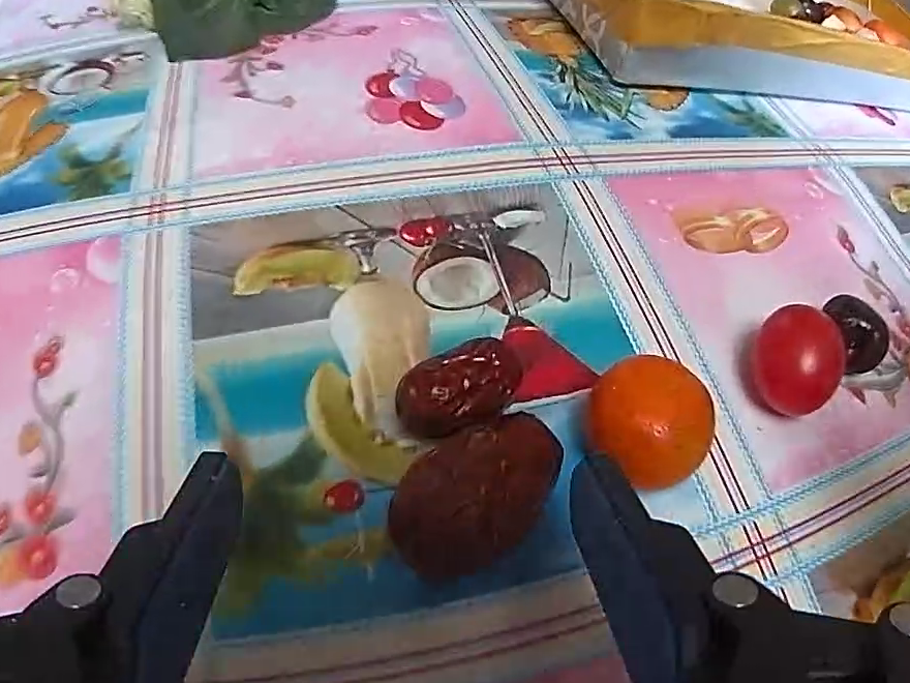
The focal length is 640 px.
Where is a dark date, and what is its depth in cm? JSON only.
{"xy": [475, 493], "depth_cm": 12.4}
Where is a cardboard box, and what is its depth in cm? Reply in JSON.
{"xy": [654, 39], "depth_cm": 24.6}
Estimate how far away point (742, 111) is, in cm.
27.0
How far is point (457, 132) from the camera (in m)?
0.24
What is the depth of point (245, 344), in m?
0.17
